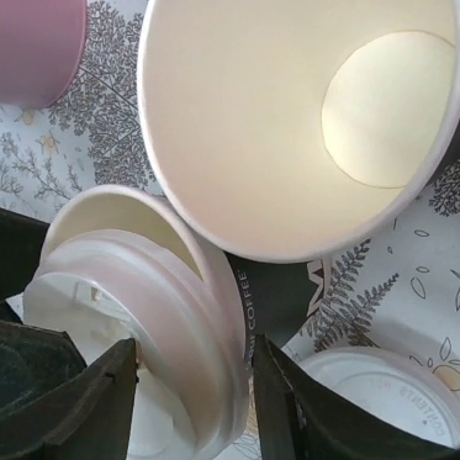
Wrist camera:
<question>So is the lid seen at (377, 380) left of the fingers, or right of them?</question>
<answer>Right</answer>
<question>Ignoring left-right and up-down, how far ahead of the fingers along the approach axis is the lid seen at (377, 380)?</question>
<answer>~3.1cm</answer>
